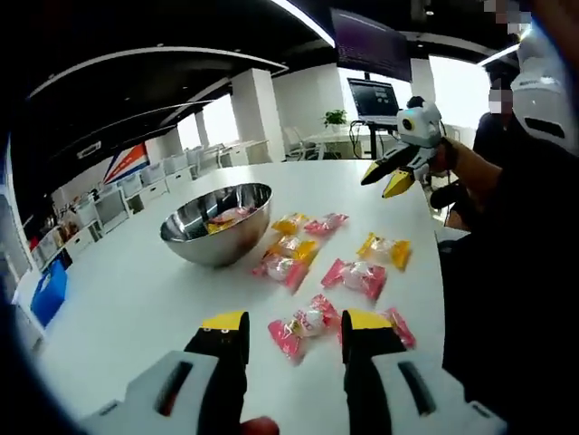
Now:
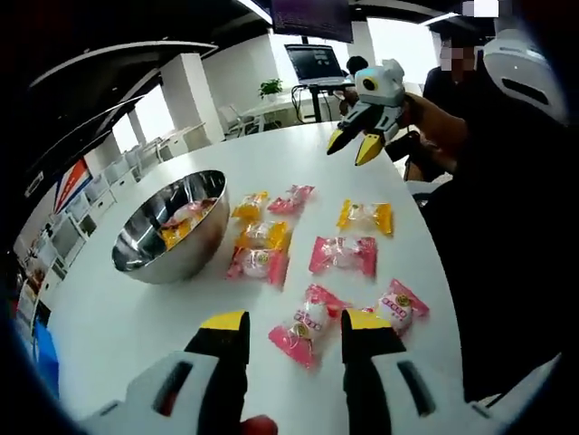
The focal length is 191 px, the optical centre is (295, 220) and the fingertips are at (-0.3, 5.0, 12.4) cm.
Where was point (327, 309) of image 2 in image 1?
[323, 316]
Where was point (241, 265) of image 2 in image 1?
[265, 266]
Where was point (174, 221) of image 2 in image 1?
[221, 219]
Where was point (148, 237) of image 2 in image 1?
[195, 225]
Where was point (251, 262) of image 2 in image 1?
[276, 265]
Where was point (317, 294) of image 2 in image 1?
[320, 303]
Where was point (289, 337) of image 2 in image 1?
[284, 331]
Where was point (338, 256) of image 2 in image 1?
[349, 276]
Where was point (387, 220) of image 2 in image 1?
[403, 256]
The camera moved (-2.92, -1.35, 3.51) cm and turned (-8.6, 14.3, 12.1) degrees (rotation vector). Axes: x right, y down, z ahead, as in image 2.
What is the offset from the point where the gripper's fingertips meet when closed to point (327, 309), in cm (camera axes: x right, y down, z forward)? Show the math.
Same point in image 1: (323, 316)
Lens distortion: too large to triangulate
Depth by eye: about 15.5 cm
Right of the camera: about 2.8 cm
Down from the camera: about 7.8 cm
From the fingertips = (right, down, depth) - fingertips = (2.8, 7.8, 15.5) - (-0.3, 5.0, 12.4) = (3.1, 2.8, 3.1) cm
Would the fingertips close on that exact spot? no
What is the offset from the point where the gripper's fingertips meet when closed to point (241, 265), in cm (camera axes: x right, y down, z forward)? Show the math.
Same point in image 1: (265, 266)
Lens distortion: too large to triangulate
Depth by eye: about 21.0 cm
Right of the camera: about -6.3 cm
Down from the camera: about 5.2 cm
From the fingertips = (right, down, depth) - fingertips = (-6.3, 5.2, 21.0) - (-0.3, 5.0, 12.4) = (-6.0, 0.2, 8.6) cm
Would the fingertips close on that exact spot? no
